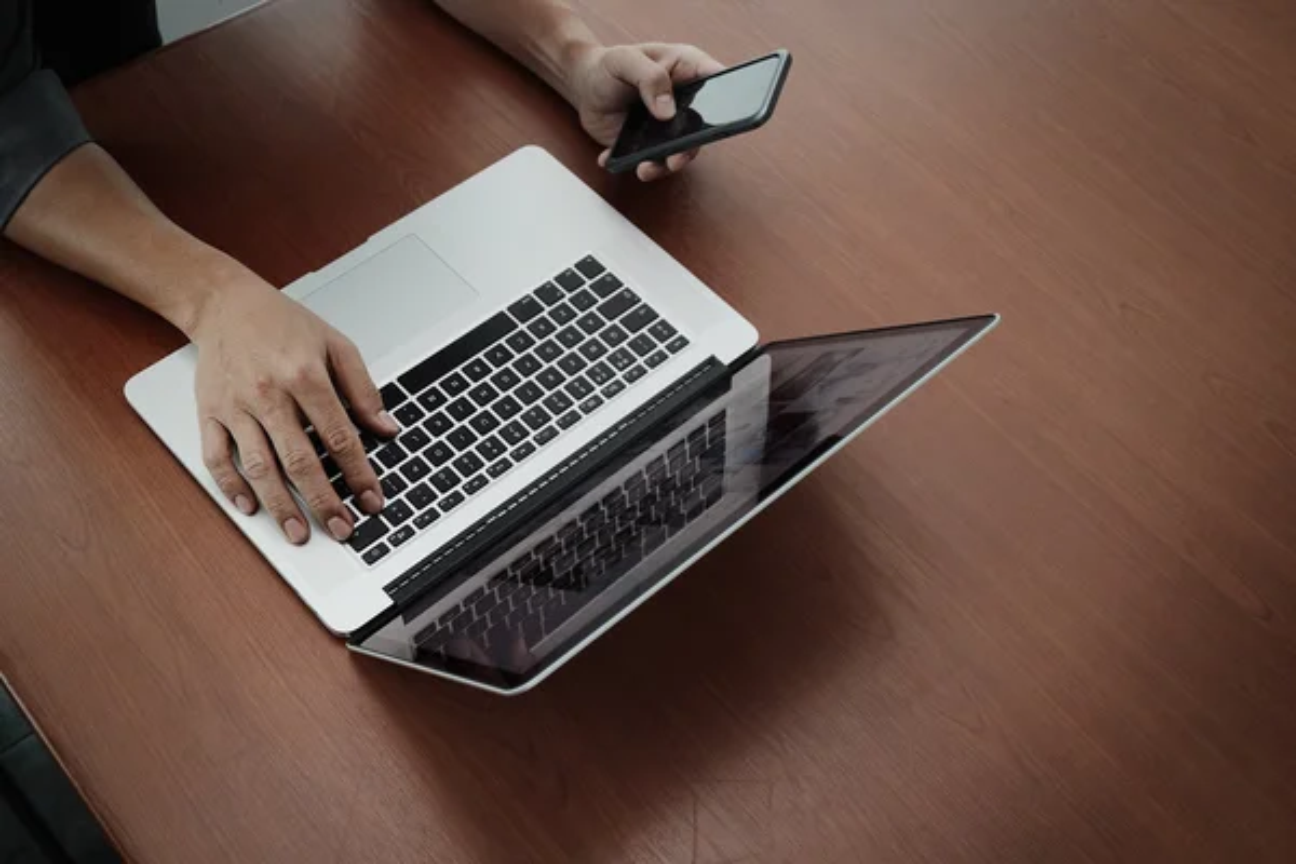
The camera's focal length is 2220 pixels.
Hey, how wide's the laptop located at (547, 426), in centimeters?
32.3 cm
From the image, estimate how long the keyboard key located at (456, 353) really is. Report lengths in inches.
3.5 in
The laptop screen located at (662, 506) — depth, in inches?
56.8 in
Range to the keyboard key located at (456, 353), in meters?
1.550 m
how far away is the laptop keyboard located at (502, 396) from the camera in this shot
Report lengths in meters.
1.530 m
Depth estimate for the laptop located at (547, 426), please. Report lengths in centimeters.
152.0 cm
